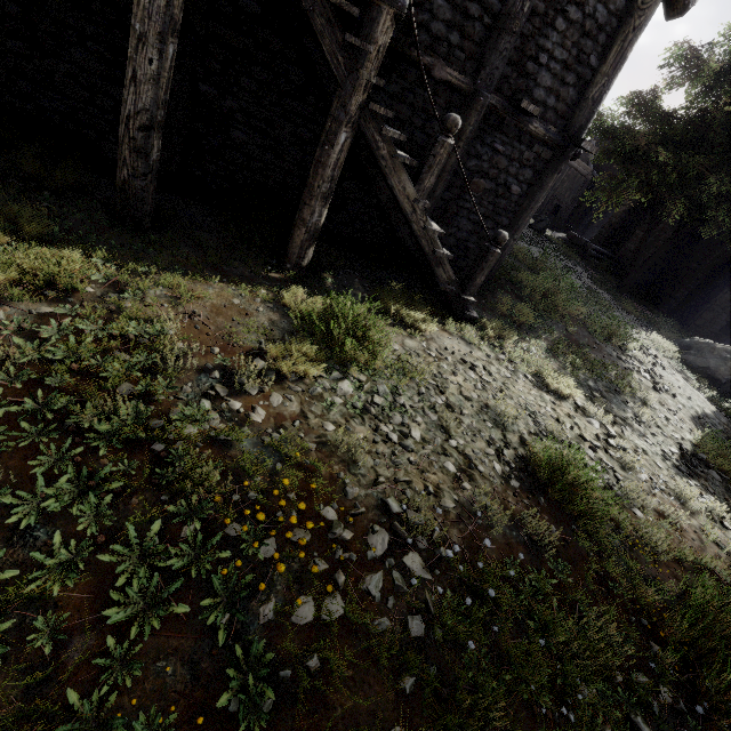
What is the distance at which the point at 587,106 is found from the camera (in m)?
7.50

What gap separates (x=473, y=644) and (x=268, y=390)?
9.17 feet

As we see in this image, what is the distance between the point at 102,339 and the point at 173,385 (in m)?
0.82

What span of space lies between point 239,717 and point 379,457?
7.36 feet

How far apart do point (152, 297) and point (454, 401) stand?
13.3 feet

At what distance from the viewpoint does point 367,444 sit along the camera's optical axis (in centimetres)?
377

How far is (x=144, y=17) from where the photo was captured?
4027mm

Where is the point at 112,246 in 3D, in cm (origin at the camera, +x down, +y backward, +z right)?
(-154, -471, -326)

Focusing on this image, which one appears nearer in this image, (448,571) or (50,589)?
(50,589)

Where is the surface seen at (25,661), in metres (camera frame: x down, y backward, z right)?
(1.45, -1.79, -1.66)

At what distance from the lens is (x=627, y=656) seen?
319 cm

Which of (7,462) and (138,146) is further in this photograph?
(138,146)

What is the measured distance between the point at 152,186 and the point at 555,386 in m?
7.39

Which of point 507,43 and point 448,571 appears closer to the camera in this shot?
point 448,571

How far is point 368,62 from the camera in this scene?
15.4ft

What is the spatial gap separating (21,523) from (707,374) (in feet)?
53.7

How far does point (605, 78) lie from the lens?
7234mm

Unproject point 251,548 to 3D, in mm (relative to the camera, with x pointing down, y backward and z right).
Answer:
(1285, -2562, -797)

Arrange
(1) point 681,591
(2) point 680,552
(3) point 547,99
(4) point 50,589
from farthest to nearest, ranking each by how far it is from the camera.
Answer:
(3) point 547,99, (2) point 680,552, (1) point 681,591, (4) point 50,589

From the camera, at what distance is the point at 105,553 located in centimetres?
224

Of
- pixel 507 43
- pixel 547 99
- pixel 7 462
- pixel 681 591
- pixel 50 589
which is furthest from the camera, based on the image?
pixel 547 99

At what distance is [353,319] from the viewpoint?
16.1 feet

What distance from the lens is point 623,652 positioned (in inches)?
126
